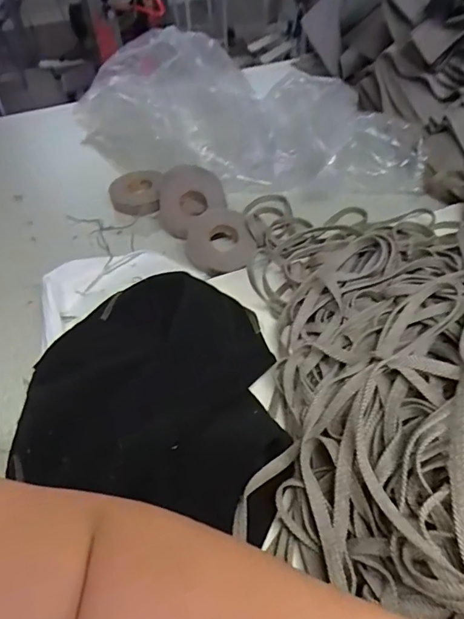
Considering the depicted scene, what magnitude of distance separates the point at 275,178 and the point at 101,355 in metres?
0.396

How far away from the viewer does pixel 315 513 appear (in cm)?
34.9

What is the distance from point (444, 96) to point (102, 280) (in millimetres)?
594

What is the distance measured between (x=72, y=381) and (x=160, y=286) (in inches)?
5.64

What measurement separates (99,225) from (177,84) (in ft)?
1.339

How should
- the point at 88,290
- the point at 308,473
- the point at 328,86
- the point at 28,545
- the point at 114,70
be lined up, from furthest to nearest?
the point at 114,70
the point at 328,86
the point at 88,290
the point at 308,473
the point at 28,545

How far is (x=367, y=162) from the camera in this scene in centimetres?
69.3

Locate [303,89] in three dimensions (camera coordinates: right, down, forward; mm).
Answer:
(109, -338, 695)

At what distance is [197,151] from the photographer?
0.728 m

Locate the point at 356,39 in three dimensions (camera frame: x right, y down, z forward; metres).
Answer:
(0.241, -0.522, 0.875)

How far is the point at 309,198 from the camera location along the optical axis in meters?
0.685

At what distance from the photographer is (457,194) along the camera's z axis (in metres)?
0.621

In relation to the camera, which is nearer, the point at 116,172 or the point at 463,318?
the point at 463,318

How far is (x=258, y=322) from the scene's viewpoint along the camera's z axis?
0.515 metres

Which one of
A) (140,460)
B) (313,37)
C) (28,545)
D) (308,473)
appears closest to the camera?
(28,545)

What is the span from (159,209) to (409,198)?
37.7 cm

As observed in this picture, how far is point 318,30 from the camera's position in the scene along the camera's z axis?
3.206ft

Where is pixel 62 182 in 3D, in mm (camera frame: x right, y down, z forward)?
(-389, -292, 1035)

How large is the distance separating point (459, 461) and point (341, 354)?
156 mm

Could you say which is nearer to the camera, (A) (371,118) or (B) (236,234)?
(B) (236,234)

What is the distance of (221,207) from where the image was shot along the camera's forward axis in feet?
1.996

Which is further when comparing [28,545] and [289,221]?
[289,221]

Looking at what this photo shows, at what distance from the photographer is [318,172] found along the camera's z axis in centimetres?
64.4
